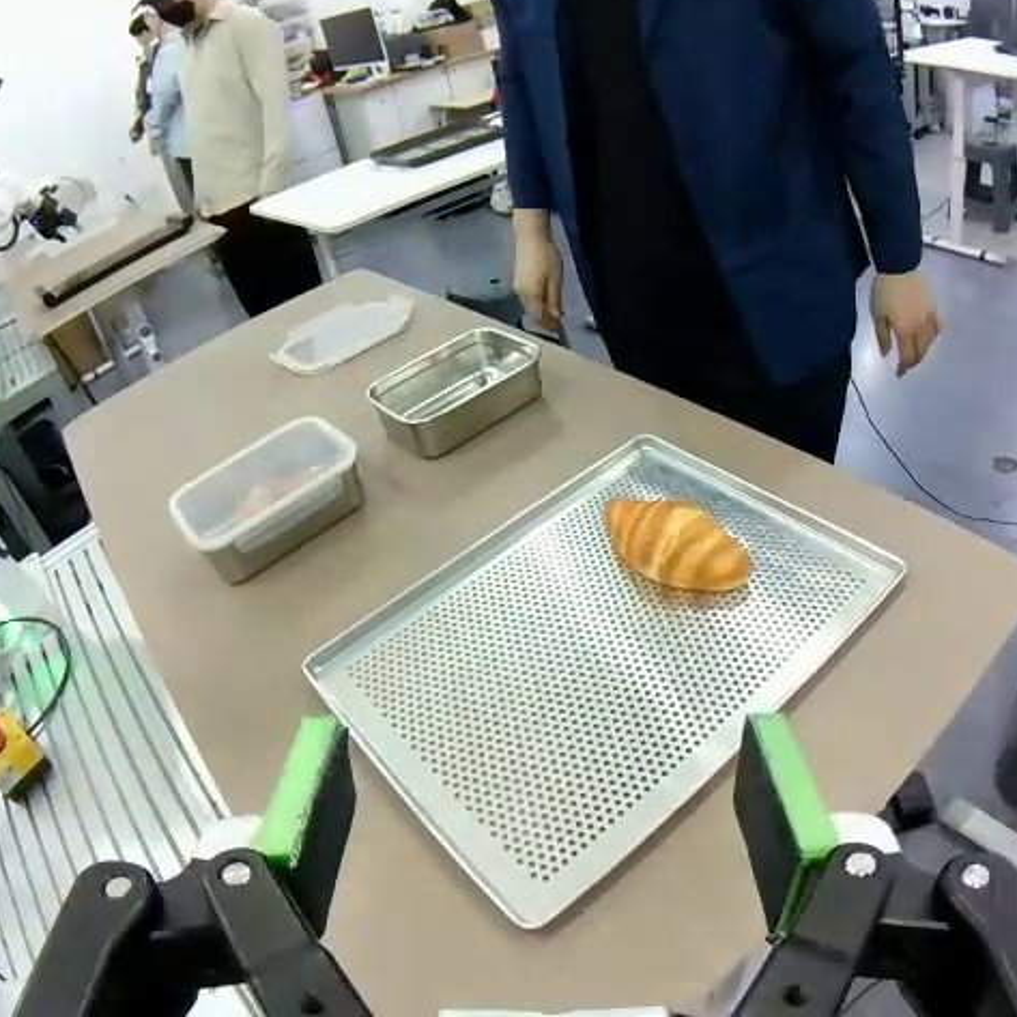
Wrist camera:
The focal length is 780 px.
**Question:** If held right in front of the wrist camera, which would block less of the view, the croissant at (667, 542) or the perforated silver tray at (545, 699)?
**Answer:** the croissant

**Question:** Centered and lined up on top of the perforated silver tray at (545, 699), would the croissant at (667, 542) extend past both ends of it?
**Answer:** no

